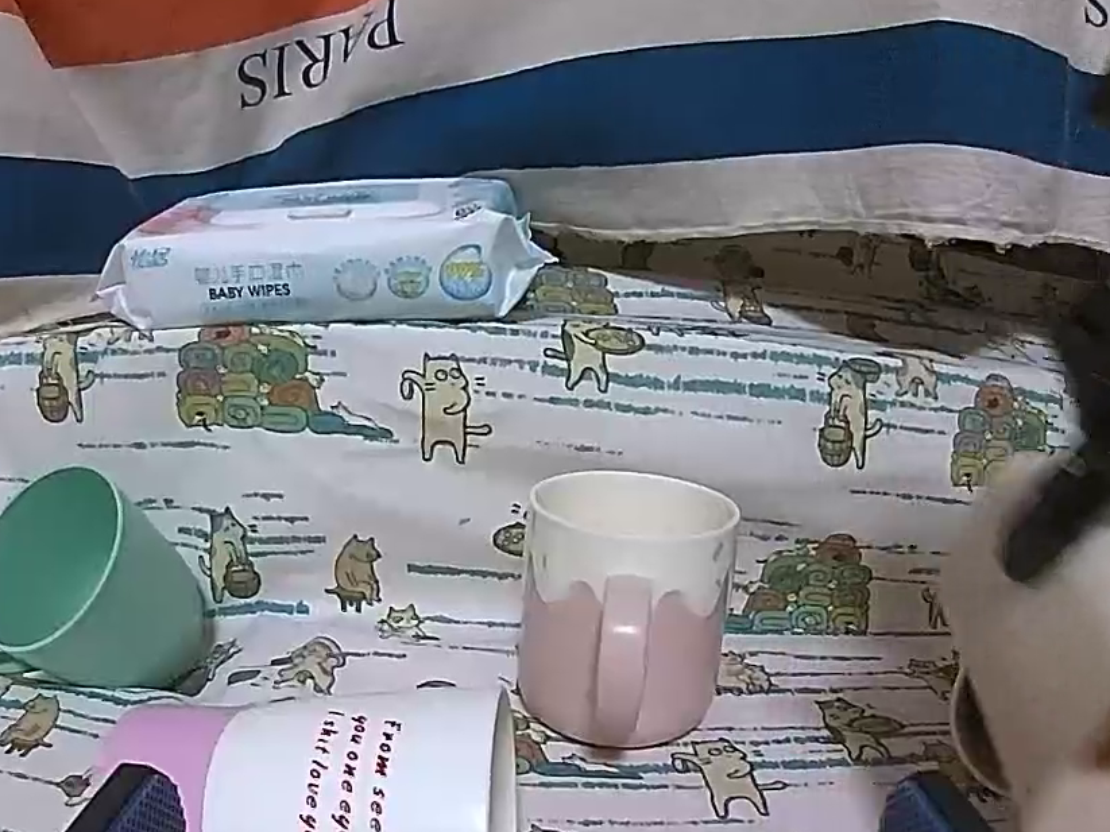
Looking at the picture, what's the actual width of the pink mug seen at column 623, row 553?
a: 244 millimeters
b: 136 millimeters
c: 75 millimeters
c
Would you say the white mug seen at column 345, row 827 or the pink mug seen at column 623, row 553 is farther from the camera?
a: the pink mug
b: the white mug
a
